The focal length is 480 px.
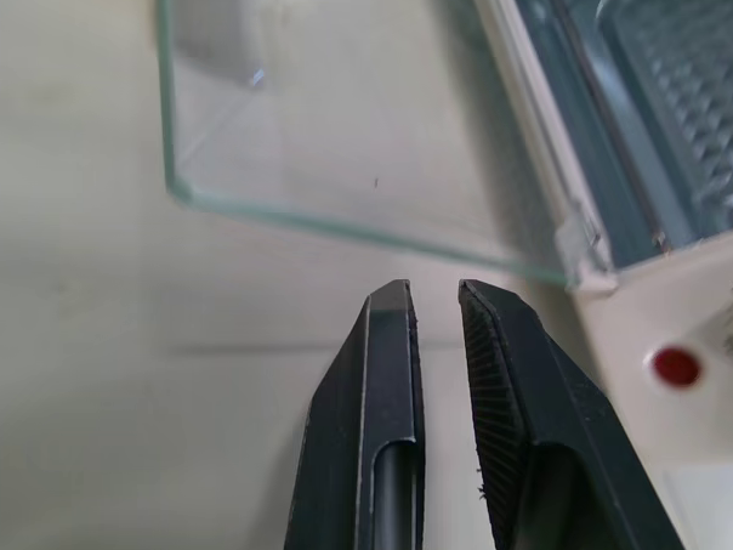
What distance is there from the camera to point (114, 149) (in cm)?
9.6

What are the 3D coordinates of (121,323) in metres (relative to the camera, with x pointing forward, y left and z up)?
(0.087, 0.045, -0.009)

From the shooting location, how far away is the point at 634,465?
0.061 metres

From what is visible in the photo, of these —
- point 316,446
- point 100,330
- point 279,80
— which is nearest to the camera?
point 316,446

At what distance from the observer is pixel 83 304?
0.277 ft

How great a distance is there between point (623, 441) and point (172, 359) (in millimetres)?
76

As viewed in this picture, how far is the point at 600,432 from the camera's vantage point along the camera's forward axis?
0.061 metres

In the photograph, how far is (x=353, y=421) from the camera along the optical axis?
6.2 cm

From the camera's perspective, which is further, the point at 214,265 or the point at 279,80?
the point at 279,80

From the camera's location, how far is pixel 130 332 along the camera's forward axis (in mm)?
88

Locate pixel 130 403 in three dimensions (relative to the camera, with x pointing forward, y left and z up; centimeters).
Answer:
(8.4, 4.2, -2.3)

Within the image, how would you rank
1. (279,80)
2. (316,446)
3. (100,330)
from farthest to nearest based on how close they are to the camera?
(279,80)
(100,330)
(316,446)

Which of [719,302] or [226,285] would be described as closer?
[226,285]

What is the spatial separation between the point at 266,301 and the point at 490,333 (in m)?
0.054

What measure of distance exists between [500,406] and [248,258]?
0.066 metres

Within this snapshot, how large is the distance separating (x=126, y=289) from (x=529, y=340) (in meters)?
0.072

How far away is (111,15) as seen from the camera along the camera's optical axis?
4.15 inches

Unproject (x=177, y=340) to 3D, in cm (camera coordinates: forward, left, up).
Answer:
(9.2, 3.6, -1.3)

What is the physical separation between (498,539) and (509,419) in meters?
0.023

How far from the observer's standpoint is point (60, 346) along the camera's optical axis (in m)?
0.081

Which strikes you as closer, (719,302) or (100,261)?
(100,261)

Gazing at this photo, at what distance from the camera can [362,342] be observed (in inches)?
2.93
